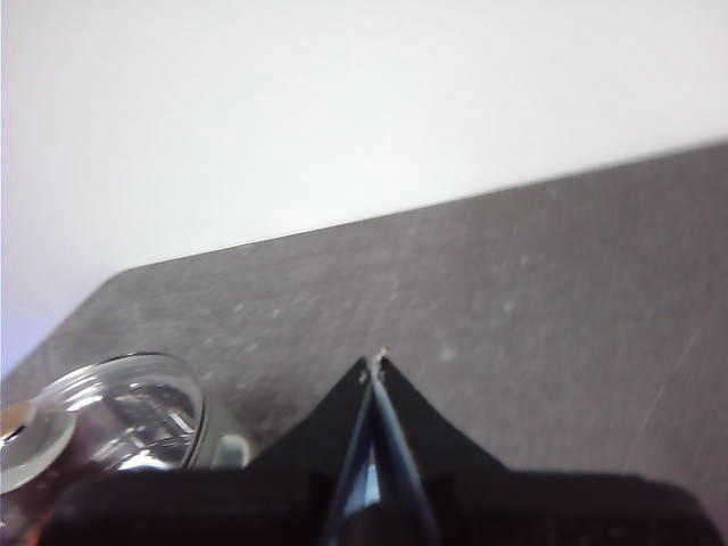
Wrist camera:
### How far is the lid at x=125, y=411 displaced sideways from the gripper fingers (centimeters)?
Left 22.5 centimeters

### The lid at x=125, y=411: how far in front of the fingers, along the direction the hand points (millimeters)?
278 millimeters

